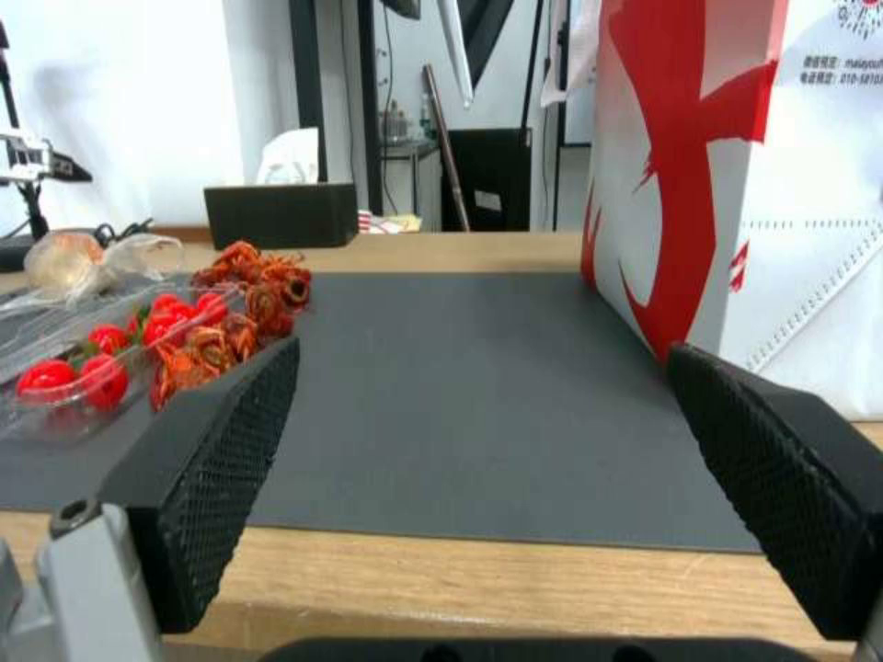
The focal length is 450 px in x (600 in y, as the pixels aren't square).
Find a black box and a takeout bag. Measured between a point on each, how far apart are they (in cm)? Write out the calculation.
Black box: pixel (290, 214), depth: about 73.5 cm
Takeout bag: pixel (734, 233), depth: about 26.3 cm
Offset in the image plane: about 43.6 cm
Depth offset = 73.5 - 26.3 = 47.2 cm
Total distance = sqrt(offset in the image plane^2 + depth offset^2) = sqrt(43.6^2 + 47.2^2) = 64.3 cm
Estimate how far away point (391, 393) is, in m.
0.346
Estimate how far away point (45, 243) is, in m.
0.533
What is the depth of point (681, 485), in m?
0.246
